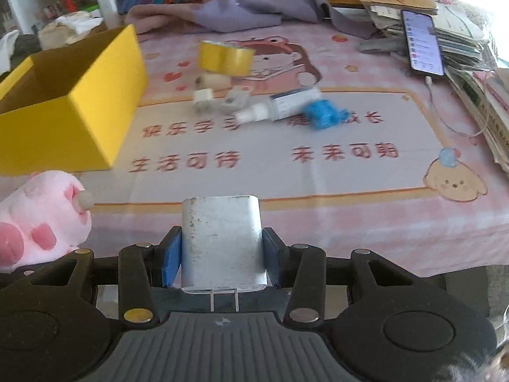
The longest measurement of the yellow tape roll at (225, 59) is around 8.3 cm.
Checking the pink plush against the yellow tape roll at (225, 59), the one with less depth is the pink plush.
